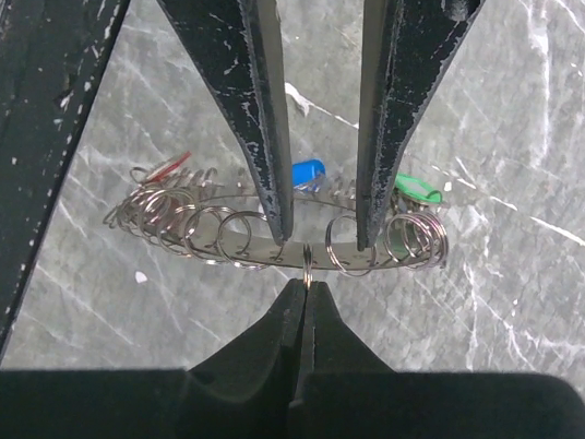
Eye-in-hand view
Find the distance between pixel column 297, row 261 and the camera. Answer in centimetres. approximately 16.0 centimetres
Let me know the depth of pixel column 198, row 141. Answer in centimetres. approximately 34.1 centimetres
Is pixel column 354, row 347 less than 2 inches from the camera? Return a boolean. false
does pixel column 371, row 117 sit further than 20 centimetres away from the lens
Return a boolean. false
